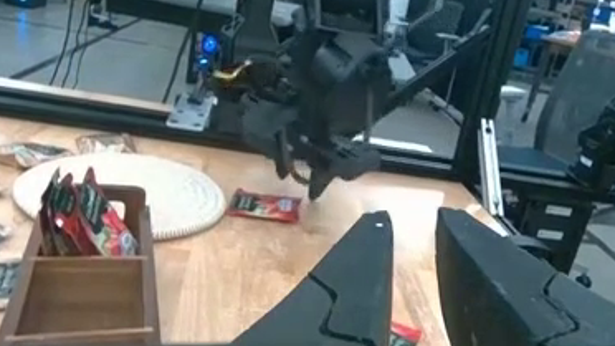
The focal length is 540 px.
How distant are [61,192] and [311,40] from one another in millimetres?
250

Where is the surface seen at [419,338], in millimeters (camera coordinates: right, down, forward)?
(89, 129, 425)

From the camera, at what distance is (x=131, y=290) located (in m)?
0.38

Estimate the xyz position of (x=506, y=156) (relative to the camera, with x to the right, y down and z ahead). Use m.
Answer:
(0.346, -0.028, 0.900)

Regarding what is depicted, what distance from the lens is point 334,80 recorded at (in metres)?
0.47

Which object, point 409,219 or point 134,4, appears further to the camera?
point 134,4

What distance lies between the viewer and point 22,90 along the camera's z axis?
30.80 inches

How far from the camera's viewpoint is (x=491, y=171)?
74.7 centimetres

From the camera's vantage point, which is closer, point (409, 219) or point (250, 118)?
point (250, 118)

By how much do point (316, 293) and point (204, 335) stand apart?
13.49 inches

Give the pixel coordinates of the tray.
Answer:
(83,293)

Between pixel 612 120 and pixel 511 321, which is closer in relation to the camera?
pixel 511 321

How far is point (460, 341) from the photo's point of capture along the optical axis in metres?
0.09

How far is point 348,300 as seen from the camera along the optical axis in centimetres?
6.9

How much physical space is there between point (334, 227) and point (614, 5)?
459.1 cm

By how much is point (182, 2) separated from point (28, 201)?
0.81 metres

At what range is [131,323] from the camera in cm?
33.9

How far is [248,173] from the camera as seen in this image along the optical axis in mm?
686
